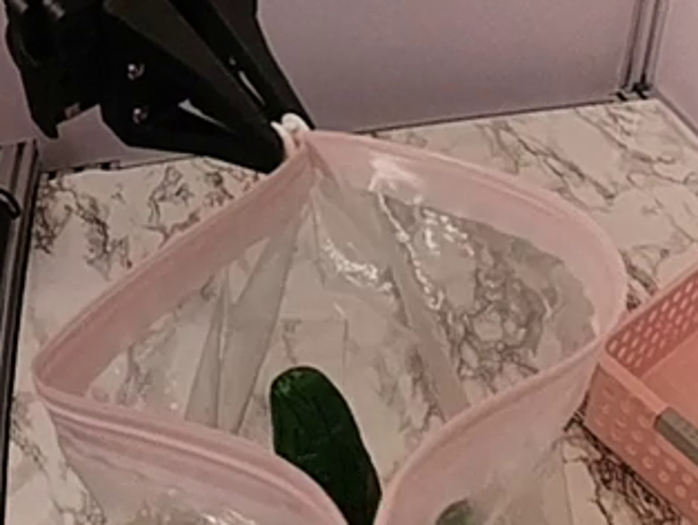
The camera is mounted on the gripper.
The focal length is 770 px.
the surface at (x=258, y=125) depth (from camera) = 24.5 centimetres
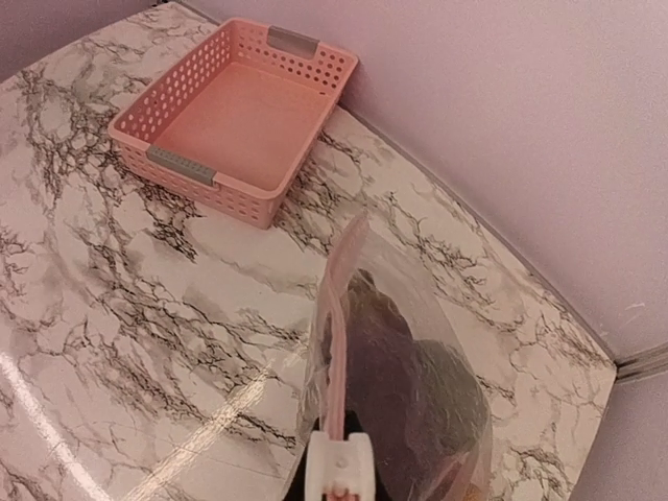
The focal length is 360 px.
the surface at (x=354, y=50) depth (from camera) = 47.0 centimetres
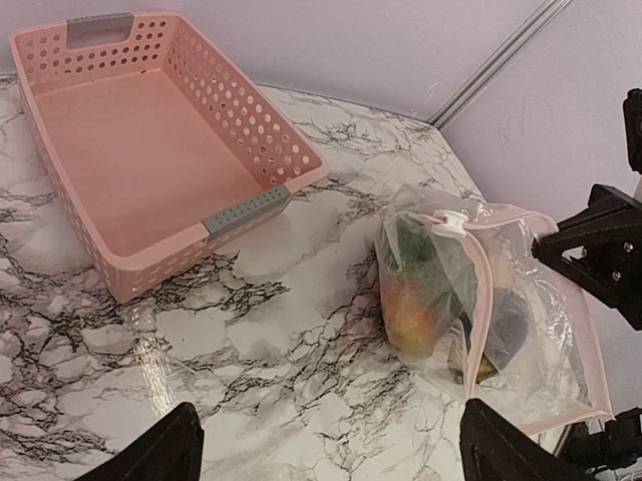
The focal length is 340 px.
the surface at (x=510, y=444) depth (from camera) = 6.3 centimetres
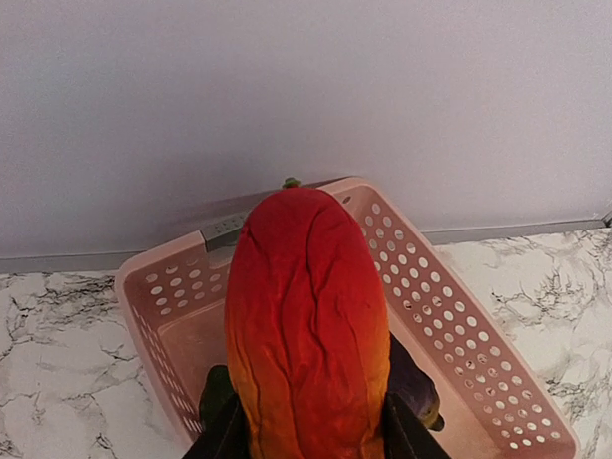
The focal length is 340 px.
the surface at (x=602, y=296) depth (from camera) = 36.6 centimetres
